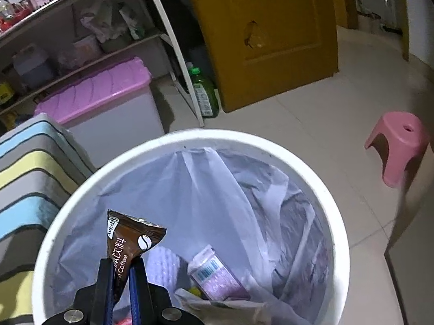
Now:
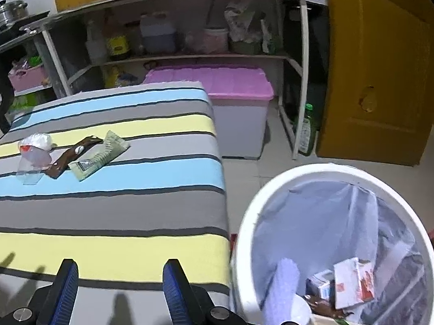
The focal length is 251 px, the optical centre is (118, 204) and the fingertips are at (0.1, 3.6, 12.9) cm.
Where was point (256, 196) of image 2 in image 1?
[54, 222]
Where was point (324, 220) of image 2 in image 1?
[169, 200]
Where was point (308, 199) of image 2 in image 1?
[134, 190]
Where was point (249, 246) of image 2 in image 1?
[42, 275]
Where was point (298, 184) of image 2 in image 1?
[108, 185]
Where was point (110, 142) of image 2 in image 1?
out of view
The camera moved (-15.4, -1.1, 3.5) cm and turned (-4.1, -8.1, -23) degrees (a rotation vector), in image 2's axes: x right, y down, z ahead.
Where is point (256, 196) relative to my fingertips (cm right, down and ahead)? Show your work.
Same point in image 1: (54, 222)
Lens distortion: too large to triangulate
Estimated depth ≈ 20.5 cm
Right of the camera ≈ 12.7 cm
Down from the camera ≈ -0.7 cm
Offset = (right, down, depth) - fingertips = (12.7, -0.7, 20.5) - (0.1, 3.6, 12.9) = (12.6, -4.3, 7.6) cm
Between the fingers? no
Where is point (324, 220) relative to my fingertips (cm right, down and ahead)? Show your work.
Same point in image 1: (169, 200)
Lens distortion: too large to triangulate
Estimated depth ≈ 22.1 cm
Right of the camera ≈ 24.3 cm
Down from the camera ≈ 1.8 cm
Offset = (right, down, depth) - fingertips = (24.3, 1.8, 22.1) - (0.1, 3.6, 12.9) = (24.2, -1.8, 9.2) cm
Between the fingers? no
